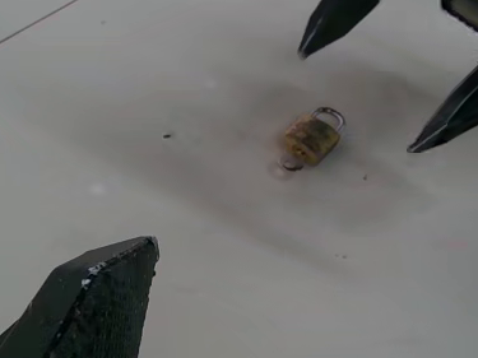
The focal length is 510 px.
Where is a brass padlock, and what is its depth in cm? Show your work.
Pixel: (311, 138)
Opposite edges: (295, 123), (327, 155)
Span in the image = √((327 - 295)² + (155 - 123)²) = 45 px
True span ≈ 2.3 cm
Depth = focal length × true span / span in the image = 510 × 2.3 / 45 = 26.1 cm
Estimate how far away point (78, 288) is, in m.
0.07
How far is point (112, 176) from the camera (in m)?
0.22
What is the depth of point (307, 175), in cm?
24.2
